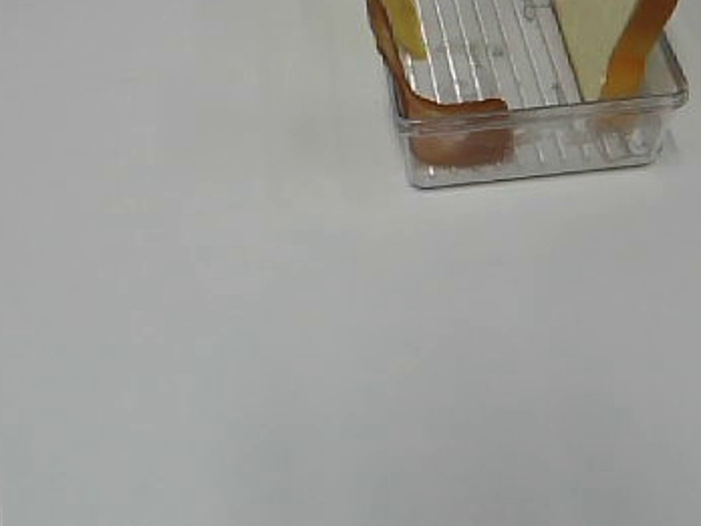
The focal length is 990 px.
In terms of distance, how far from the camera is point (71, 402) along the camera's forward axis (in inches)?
16.35

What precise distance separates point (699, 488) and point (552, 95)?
222 mm

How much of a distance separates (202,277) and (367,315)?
78 millimetres

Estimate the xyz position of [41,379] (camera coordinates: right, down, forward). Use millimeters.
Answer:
(-129, 49, 423)

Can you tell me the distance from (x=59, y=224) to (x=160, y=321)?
8.0 centimetres

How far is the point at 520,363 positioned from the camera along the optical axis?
1.361ft

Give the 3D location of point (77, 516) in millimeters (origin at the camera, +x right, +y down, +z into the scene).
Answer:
(-103, 96, 384)

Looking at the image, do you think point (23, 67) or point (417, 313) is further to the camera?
point (23, 67)

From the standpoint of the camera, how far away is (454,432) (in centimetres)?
39.7

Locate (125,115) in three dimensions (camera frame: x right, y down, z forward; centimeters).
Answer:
(-11.7, -7.7, 52.1)

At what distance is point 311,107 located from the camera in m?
0.519

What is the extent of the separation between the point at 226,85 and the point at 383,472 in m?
0.241

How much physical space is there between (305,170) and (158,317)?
0.106 metres

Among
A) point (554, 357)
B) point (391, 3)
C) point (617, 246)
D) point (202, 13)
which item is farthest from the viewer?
point (202, 13)

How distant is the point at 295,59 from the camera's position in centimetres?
54.3

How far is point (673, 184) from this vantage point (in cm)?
47.2

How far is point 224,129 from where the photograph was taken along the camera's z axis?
1.678ft

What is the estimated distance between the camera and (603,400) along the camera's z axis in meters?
0.402

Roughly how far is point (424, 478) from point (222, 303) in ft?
0.399

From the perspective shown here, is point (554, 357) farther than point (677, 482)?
Yes

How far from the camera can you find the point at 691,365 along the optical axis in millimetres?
409

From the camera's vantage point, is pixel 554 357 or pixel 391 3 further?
pixel 391 3

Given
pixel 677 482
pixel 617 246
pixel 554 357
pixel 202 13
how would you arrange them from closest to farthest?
1. pixel 677 482
2. pixel 554 357
3. pixel 617 246
4. pixel 202 13
